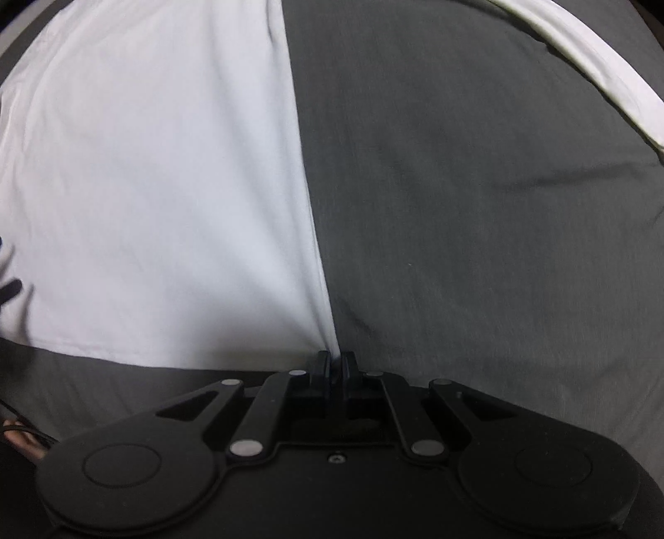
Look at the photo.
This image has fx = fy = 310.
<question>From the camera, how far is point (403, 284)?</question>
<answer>About 15.1 cm</answer>
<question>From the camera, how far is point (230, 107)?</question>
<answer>About 14.1 cm</answer>
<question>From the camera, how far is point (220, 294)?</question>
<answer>About 14.1 cm</answer>
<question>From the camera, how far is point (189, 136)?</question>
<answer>About 15.6 cm</answer>
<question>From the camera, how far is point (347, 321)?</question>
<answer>About 15.3 cm</answer>
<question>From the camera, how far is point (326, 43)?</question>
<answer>About 16.0 cm</answer>
